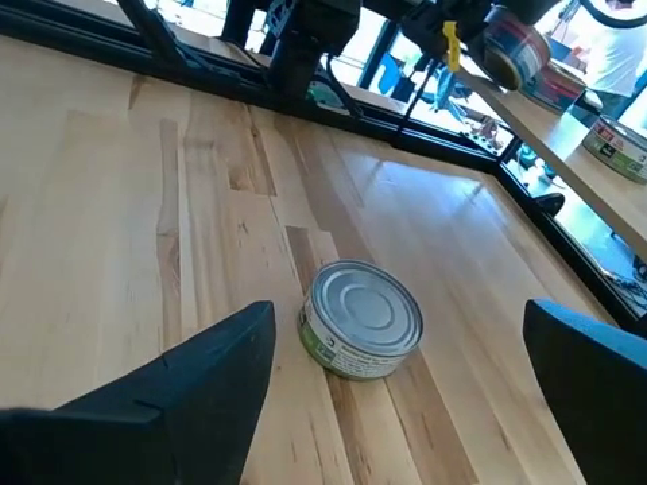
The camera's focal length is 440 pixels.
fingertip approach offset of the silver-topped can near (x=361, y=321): 6 in
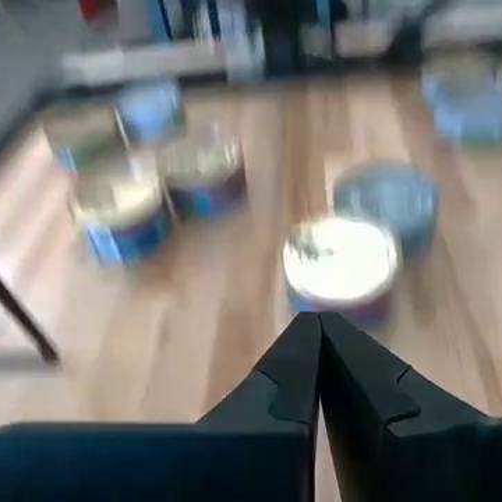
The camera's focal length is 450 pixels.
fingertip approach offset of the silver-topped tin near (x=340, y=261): 8 in
